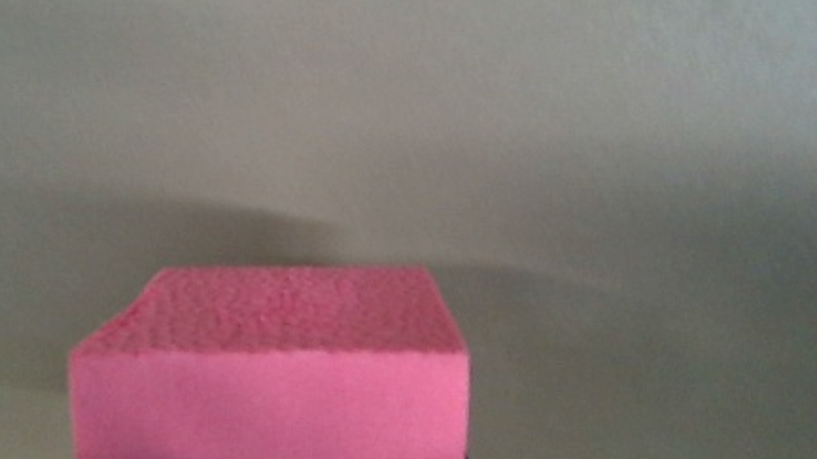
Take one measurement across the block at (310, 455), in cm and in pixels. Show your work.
True size ≈ 5.9 cm
Edge pixels: (76, 455), (464, 455)
Size in pixels = 464 - 76 = 388 px
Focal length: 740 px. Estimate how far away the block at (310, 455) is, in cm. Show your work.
Depth = focal length * true size / size in pixels = 740 * 5.9 / 388 = 11.3 cm
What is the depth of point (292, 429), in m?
0.109
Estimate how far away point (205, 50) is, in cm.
19.8
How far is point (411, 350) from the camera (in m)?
0.109
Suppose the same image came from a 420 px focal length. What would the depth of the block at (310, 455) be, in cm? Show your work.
Depth = focal length * true size / size in pixels = 420 * 5.9 / 388 = 6.4 cm
